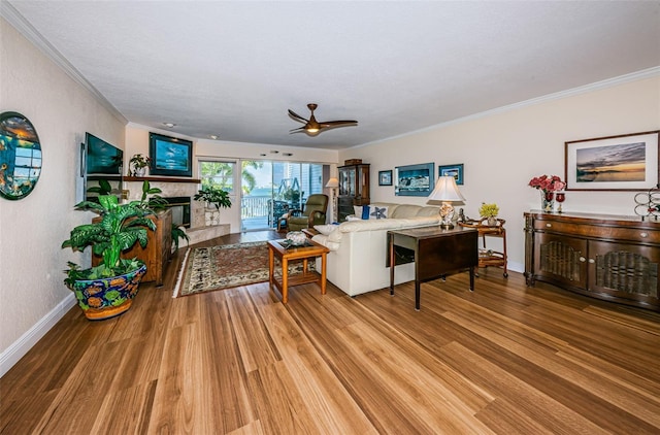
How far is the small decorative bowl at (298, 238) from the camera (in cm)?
307.3
